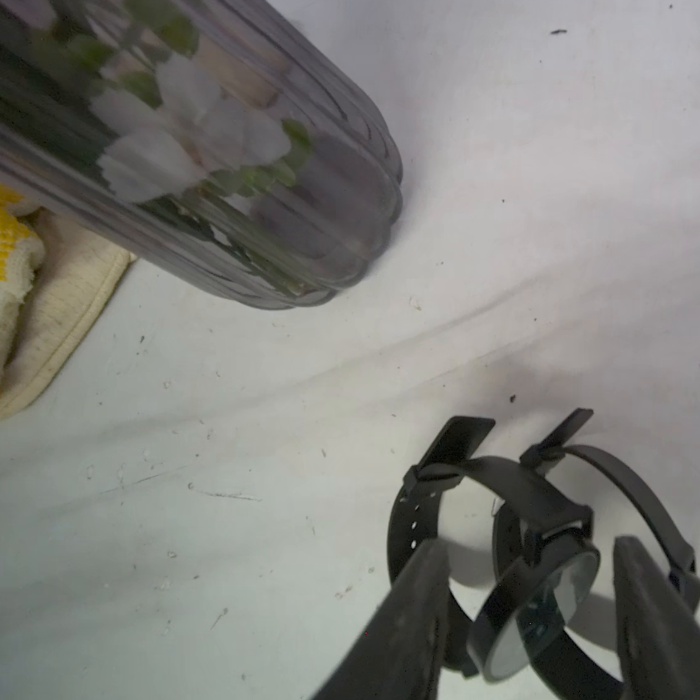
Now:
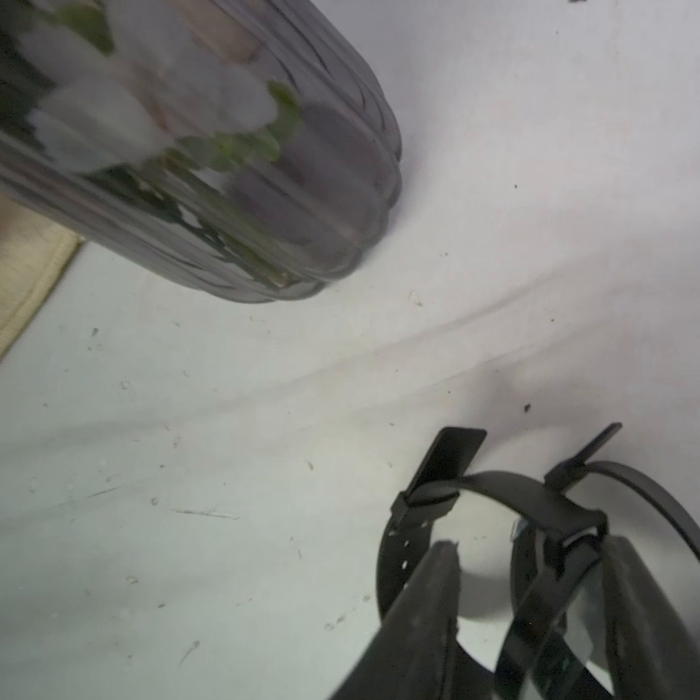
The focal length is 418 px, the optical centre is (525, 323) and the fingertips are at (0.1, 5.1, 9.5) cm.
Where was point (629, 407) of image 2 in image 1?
[603, 397]
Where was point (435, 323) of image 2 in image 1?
[432, 324]
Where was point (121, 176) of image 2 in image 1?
[166, 204]
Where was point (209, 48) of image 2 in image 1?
[235, 98]
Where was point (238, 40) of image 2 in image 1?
[259, 90]
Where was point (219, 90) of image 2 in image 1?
[243, 131]
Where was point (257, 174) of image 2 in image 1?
[275, 199]
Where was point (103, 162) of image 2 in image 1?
[152, 193]
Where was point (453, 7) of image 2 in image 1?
[449, 43]
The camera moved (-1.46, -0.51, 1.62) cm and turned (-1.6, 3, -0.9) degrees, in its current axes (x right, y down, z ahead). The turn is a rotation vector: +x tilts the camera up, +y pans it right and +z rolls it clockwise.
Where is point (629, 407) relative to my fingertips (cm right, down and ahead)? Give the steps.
In image 1: (603, 397)
Lens distortion: small
Corrected for the turn = (603, 397) rotated by (1.6, -3, 0.9) degrees = (579, 385)
Parallax in x = 579 − 629 = -50 px
Pixels from centre = 579 − 525 = 54 px
Depth = (focal length × move right − pixels from centre × move ahead) ÷ parallax = (418 × (-1.46) − 54 × 1.62) ÷ (-50) = (-610.28 − 87.48) ÷ (-50) = -697.76 ÷ (-50) = 14.0 cm
Right of the camera ≈ 3.5 cm
Down from the camera ≈ 2.6 cm
From the fingertips = (right, down, depth) − fingertips = (3.5, 2.6, 14.0) − (0.1, 5.1, 9.5) = (3.4, -2.5, 4.5) cm
Between the fingers? no
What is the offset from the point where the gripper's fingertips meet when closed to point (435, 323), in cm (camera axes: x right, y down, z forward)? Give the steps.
In image 1: (432, 324)
Lens distortion: small
Corrected for the turn = (432, 324) rotated by (1.6, -3, 0.9) degrees = (409, 311)
Parallax in x = 409 − 435 = -26 px
Pixels from centre = 409 − 525 = -116 px
Depth = (focal length × move right − pixels from centre × move ahead) ÷ parallax = (418 × (-1.46) − (-116) × 1.62) ÷ (-26) = (-610.28 − (-187.92)) ÷ (-26) = -422.36 ÷ (-26) = 16.2 cm
Right of the camera = (x − centre x) × depth ÷ focal length = (435 − 525) × 16.2 ÷ 418 = -3.5 cm
Down from the camera = (y − centre y) × depth ÷ focal length = (323 − 323) × 16.2 ÷ 418 = 0.0 cm
From the fingertips = (right, down, depth) − fingertips = (-3.5, 0.0, 16.2) − (0.1, 5.1, 9.5) = (-3.6, -5.1, 6.7) cm
Between the fingers? no
